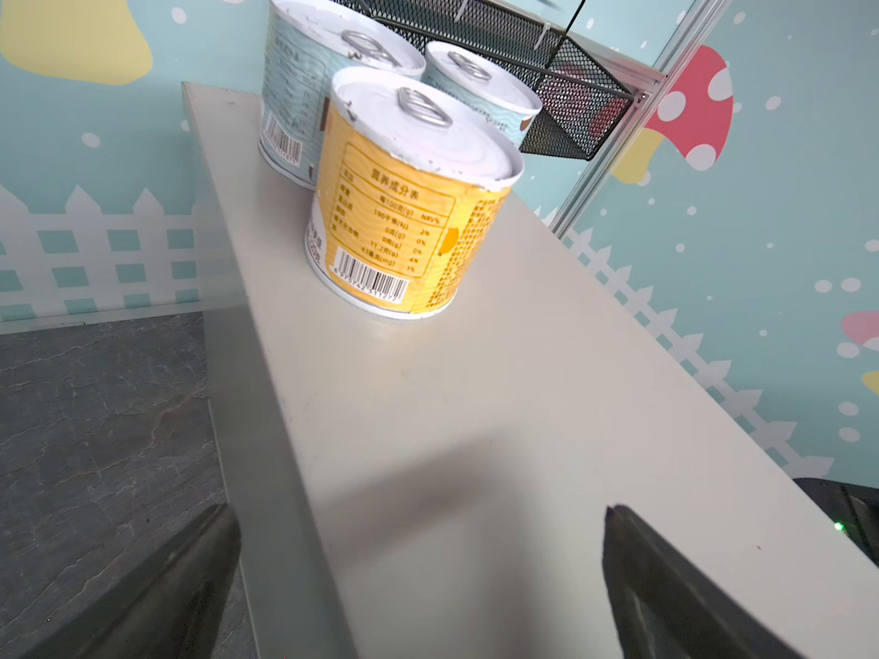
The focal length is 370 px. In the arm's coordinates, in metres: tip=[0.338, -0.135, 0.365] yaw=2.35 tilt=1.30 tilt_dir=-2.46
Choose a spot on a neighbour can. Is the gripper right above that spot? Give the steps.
Neighbour can: pixel (459, 72)
Spot straight below the gripper: (404, 540)
Offset right in the picture ≈ 0.008 m
Offset up in the picture ≈ 0.204 m
Picture right, in the arm's axes = (cos(yaw), sin(yaw)) = (cos(2.35), sin(2.35)) = (-0.703, 0.711)
Picture up, in the arm's axes = (-sin(yaw), cos(yaw)) = (-0.711, -0.703)
Move = offset right × picture right + offset up × picture up = 0.008 × (-0.703, 0.711) + 0.204 × (-0.711, -0.703) = (-0.151, -0.138) m
Target = tip + move = (0.338, -0.135) + (-0.151, -0.138) = (0.187, -0.273) m
Distance to move = √((-0.151)² + (-0.138)²) = 0.205 m
Lined up (within 0.02 m)? 0.205 ≥ 0.02, so no
